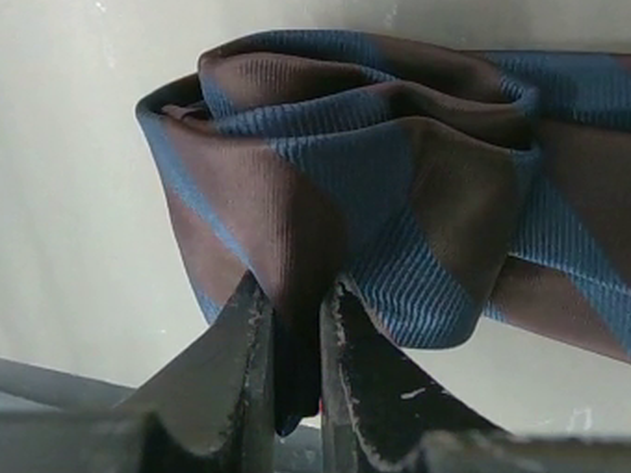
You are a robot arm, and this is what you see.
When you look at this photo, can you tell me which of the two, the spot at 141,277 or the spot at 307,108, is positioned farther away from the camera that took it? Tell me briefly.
The spot at 141,277 is farther.
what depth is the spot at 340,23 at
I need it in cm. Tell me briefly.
I'd say 18.4 centimetres.
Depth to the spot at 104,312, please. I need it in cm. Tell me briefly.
It's roughly 30.0 centimetres from the lens.
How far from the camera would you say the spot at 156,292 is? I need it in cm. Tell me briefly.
It's roughly 27.2 centimetres from the lens.
